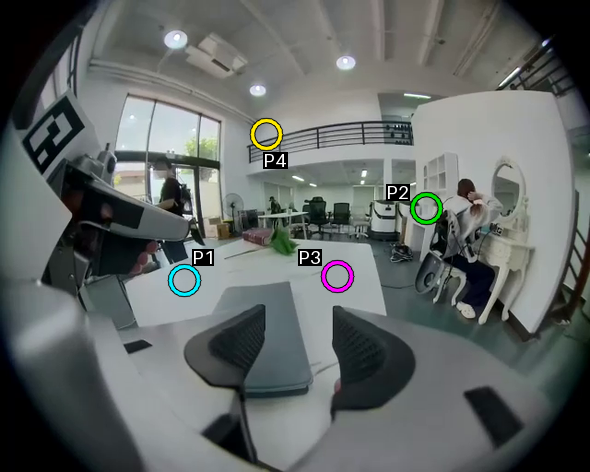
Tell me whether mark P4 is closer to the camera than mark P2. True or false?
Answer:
false
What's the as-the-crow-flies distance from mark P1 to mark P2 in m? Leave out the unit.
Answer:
3.85
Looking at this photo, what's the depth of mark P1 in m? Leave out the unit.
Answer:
0.33
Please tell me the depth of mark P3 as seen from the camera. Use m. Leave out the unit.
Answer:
0.37
